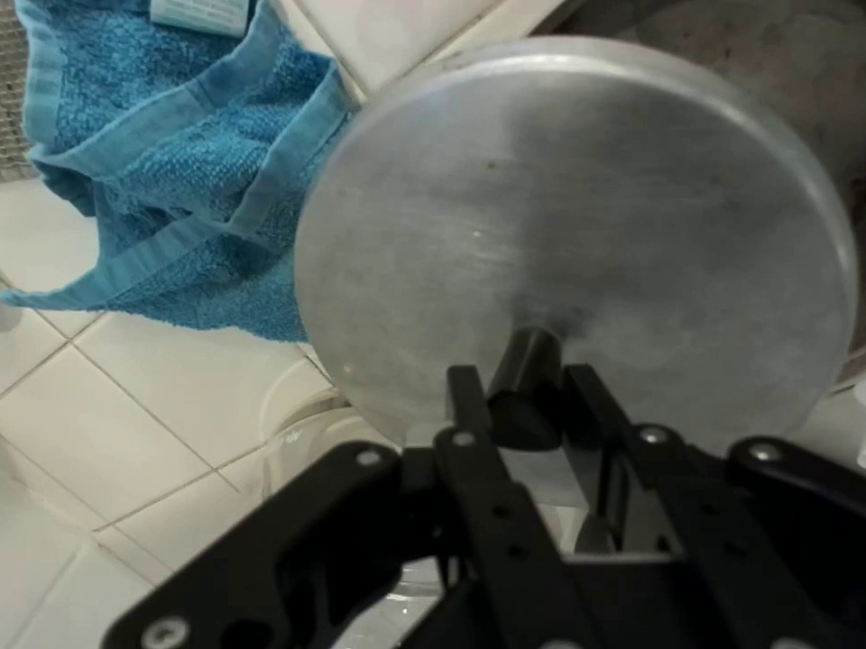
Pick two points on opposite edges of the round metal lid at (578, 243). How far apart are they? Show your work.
Actual size ≈ 13.8 cm
Endpoints: (296, 239), (856, 247)
Apparent size = sqrt((856 - 296)^2 + (247 - 239)^2) = 560 px
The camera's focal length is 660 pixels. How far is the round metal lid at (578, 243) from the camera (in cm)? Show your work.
Distance from the camera = focal length * actual size / apparent size = 660 * 13.8 / 560 = 16.3 cm
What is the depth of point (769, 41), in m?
0.220
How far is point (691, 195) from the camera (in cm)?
14.7
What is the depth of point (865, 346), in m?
0.222
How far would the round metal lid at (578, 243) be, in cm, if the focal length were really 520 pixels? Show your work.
Distance from the camera = focal length * actual size / apparent size = 520 * 13.8 / 560 = 12.8 cm
